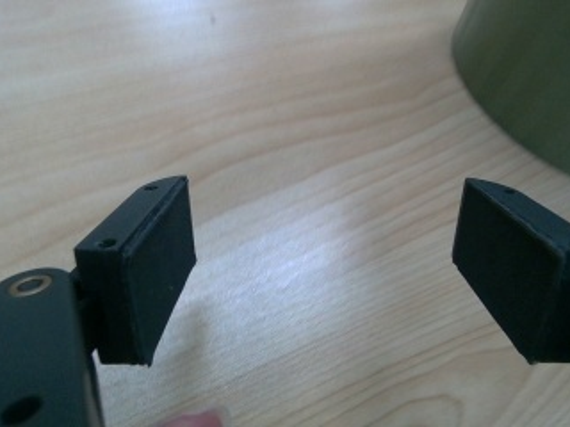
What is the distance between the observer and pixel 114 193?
0.488ft

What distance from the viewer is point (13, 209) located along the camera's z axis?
0.14 metres

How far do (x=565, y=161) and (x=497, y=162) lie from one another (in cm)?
3.2

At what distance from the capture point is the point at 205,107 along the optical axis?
0.18m

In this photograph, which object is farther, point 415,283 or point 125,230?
point 415,283

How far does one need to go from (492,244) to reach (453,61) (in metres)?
0.17

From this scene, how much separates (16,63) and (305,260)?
0.15 metres

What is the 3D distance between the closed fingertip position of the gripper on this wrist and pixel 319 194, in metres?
0.05

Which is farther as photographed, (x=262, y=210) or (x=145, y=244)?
(x=262, y=210)

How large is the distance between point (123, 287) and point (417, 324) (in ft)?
0.34

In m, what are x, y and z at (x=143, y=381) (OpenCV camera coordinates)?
(-0.042, 0.051, 0.117)

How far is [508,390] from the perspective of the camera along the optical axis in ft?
0.42

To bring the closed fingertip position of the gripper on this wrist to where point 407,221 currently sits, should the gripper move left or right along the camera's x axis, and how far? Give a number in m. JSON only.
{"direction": "right", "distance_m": 0.041}

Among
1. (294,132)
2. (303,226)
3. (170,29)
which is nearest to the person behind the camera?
(303,226)

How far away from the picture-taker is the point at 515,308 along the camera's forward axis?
0.08 meters

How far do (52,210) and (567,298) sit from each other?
0.15 metres

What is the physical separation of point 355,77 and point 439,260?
0.344 ft

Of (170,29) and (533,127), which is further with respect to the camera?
(170,29)

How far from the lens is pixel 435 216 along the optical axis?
161 millimetres

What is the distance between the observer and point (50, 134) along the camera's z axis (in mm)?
159

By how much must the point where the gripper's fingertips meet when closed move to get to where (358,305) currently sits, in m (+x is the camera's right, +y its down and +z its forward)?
(0.017, 0.037, 0.030)

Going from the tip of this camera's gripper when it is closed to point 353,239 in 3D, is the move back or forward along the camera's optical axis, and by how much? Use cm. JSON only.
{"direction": "forward", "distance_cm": 4.3}

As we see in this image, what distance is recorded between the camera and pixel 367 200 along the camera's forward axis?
0.16 metres

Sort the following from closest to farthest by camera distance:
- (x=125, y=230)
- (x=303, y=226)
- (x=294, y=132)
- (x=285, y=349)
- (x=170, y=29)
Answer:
1. (x=125, y=230)
2. (x=285, y=349)
3. (x=303, y=226)
4. (x=294, y=132)
5. (x=170, y=29)

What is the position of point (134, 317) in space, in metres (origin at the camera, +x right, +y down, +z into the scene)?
(-0.028, 0.019, 0.073)

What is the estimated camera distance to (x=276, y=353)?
4.95 inches

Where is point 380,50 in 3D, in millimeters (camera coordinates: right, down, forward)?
(53, -91, 213)
